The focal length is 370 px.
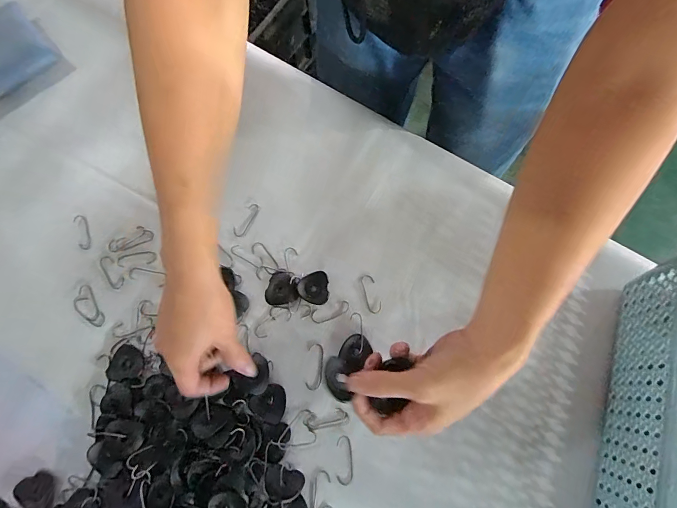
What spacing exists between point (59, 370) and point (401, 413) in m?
0.350

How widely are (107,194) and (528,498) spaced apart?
0.544 meters

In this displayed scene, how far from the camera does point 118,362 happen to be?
1.252 ft

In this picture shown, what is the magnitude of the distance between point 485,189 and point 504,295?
0.211m

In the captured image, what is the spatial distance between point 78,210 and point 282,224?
0.781ft

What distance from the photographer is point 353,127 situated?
18.00 inches

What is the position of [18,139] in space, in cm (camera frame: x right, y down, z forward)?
(-39.8, -14.2, 46.2)

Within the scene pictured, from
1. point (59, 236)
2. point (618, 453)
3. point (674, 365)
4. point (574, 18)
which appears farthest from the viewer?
point (59, 236)

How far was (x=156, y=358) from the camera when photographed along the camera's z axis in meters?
0.383

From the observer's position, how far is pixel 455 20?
1.179 ft

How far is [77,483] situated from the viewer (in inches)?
13.90

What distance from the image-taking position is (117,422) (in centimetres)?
36.1

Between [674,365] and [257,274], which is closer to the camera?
[674,365]

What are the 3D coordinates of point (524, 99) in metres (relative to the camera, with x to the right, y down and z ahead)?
(0.214, -0.178, 0.428)

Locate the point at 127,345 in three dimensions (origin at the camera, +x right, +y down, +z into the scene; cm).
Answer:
(-22.0, 9.5, 38.8)

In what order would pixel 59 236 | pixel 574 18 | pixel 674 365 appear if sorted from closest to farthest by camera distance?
pixel 674 365 → pixel 574 18 → pixel 59 236

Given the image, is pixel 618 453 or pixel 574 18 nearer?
pixel 618 453

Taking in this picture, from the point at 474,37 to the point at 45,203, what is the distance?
51.5 centimetres

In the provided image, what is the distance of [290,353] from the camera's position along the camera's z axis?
0.383 meters

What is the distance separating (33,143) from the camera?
1.514 ft

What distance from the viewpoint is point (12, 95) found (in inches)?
18.28

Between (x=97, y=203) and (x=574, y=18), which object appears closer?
(x=574, y=18)

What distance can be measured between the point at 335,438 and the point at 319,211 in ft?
0.784
